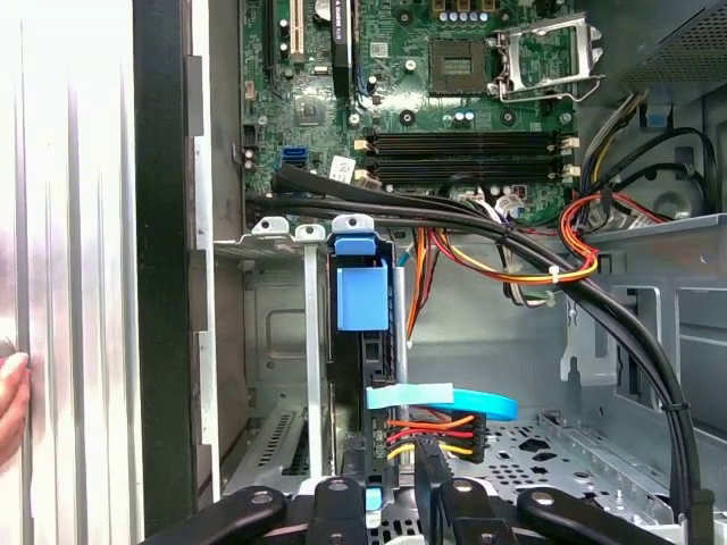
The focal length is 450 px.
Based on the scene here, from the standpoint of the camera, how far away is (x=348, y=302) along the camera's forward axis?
0.610 feet

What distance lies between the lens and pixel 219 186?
27.8cm

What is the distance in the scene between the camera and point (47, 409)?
33.6 cm

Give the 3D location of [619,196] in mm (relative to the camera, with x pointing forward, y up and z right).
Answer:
(289, 52, 166)

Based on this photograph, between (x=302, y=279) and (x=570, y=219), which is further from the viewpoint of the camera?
(x=302, y=279)

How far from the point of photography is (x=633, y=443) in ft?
0.909

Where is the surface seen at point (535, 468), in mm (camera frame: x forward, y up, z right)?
(265, -113, 102)

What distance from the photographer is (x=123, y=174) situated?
34.1 centimetres

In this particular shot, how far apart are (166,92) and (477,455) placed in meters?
0.196

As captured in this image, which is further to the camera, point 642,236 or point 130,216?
point 130,216

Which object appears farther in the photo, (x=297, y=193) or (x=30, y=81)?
(x=30, y=81)

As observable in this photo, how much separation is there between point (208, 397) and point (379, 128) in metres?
0.230

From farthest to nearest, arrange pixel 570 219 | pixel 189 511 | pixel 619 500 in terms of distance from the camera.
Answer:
1. pixel 570 219
2. pixel 619 500
3. pixel 189 511

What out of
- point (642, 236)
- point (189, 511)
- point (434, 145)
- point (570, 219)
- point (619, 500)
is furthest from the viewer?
point (434, 145)

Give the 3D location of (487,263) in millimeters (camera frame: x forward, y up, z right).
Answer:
(349, 11, 96)

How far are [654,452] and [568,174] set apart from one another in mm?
185

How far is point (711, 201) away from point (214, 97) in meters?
0.364

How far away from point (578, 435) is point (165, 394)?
0.910 ft

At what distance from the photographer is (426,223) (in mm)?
262

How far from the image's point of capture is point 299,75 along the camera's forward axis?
1.068ft

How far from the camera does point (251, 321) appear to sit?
336 mm

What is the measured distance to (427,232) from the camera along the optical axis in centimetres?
27.1

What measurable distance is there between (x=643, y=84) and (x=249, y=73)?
0.278m
